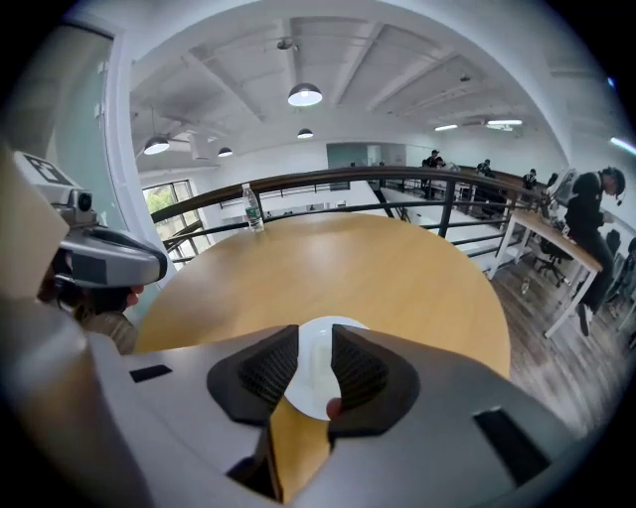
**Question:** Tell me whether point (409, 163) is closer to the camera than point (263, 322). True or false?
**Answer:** false

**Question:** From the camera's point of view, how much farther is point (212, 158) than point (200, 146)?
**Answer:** 216.4 cm

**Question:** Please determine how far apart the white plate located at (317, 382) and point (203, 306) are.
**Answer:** 31.2 cm

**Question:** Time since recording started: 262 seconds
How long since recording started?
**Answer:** 262 seconds

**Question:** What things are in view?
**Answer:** Round table, plate, bottle, railing, lamps, people, grippers

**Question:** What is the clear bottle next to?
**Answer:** The clear bottle is next to the dark railing.

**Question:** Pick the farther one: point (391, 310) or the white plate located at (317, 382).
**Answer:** point (391, 310)

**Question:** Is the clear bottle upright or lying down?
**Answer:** Upright

